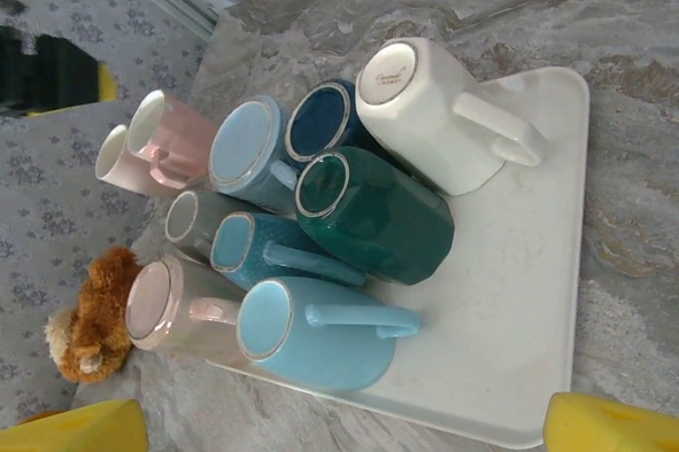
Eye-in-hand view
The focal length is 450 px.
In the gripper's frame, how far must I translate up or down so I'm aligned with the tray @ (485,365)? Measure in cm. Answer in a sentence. Shift 13.1 centimetres down.
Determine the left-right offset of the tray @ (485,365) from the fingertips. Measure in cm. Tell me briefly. Approximately 9.9 centimetres right.
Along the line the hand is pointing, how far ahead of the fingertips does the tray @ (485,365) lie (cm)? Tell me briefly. 17.3 centimetres or so.
